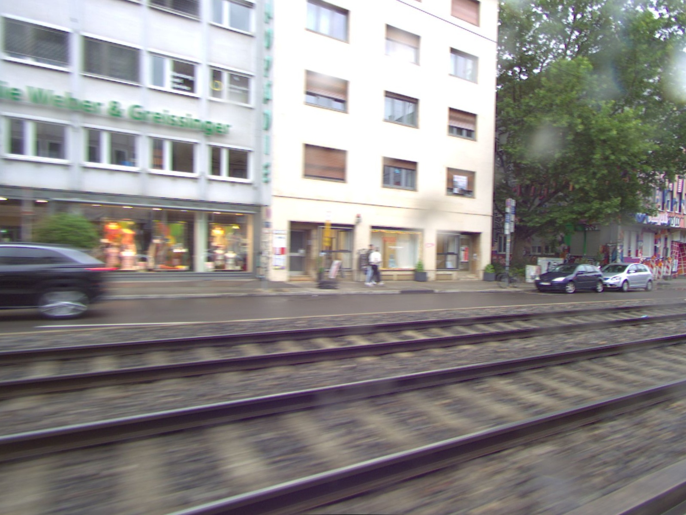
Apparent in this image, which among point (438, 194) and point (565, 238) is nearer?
point (438, 194)

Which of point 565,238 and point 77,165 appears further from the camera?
point 565,238

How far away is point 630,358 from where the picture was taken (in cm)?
658

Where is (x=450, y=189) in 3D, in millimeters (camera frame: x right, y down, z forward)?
(6175, -3766, 24160)

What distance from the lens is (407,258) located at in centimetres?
2340

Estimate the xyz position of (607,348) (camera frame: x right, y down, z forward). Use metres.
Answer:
(4.34, 1.44, 6.80)

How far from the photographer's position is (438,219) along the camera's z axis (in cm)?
2353

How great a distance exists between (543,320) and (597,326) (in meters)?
1.24

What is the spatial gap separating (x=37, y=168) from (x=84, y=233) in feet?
9.94

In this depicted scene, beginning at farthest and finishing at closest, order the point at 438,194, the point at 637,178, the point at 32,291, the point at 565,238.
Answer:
1. the point at 565,238
2. the point at 637,178
3. the point at 438,194
4. the point at 32,291

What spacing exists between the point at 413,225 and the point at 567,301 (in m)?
10.2

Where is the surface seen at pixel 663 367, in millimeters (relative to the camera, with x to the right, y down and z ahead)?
(4764, 1567, 6139)

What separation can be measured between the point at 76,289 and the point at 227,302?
3900 mm

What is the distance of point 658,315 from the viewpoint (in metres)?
10.7

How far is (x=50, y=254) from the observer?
9.13 m

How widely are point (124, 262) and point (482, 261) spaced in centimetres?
2068

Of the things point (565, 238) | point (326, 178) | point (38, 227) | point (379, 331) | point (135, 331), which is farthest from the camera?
point (565, 238)

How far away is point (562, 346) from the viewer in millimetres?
6960

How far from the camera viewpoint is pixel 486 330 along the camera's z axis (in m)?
8.77

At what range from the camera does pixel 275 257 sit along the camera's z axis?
18.8 meters

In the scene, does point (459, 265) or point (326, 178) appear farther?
point (459, 265)

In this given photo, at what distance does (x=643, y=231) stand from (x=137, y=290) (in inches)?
1555

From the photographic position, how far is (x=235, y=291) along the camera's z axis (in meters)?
14.8
